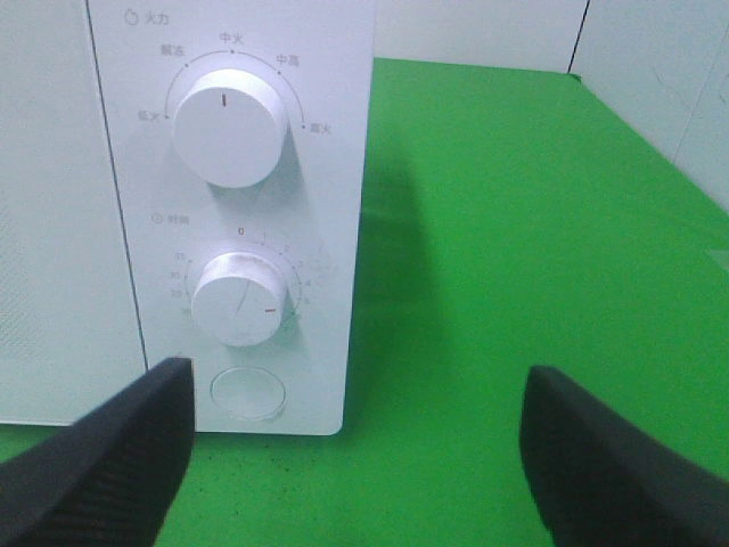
Q1. Along the viewing direction, how far away is the surface at [32, 421], in inches? Number only.
A1. 11.3

Q2. Is distance camera to the surface at [477, 300] smaller than 7 in? (Y/N)
A2. N.

Q3. What's nearer the camera in this picture, the surface at [458, 508] or the surface at [187, 148]?
A3. surface at [187, 148]

Q4. The surface at [512, 22] is how far from the camera, in inches? Number only.
A4. 39.5

Q5. Say the depth of the surface at [538, 123]. Give it in inches. Number only.
A5. 31.6

Q6. Where along the depth axis is the surface at [142, 433], counting from the camera, in inches? Number only.
A6. 3.4

